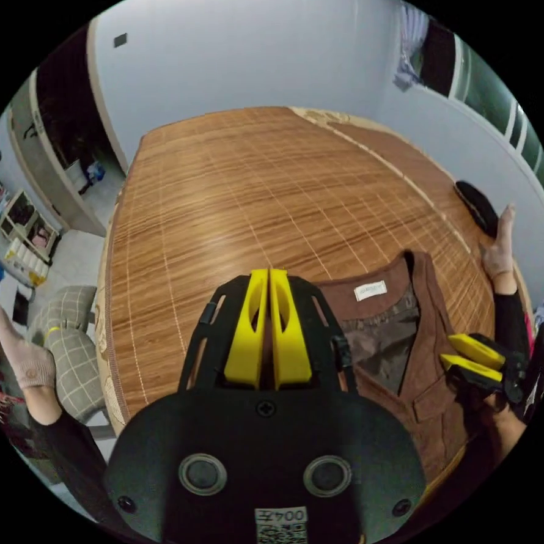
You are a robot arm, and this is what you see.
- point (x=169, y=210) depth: 28.0 centimetres
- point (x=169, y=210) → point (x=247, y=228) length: 16.4 centimetres
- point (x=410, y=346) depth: 18.3 centimetres
